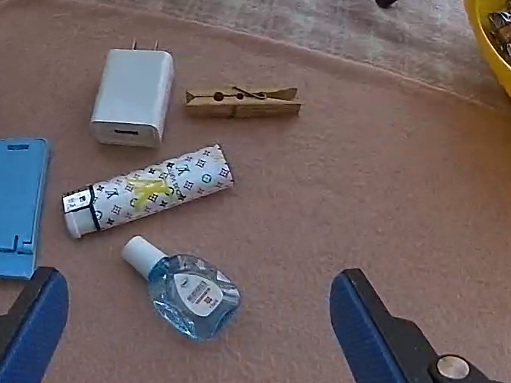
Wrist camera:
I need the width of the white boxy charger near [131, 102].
It's about 3.6 cm across.
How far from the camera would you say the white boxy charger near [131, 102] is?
Approximately 22.3 cm.
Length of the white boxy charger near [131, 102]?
5.2 cm.
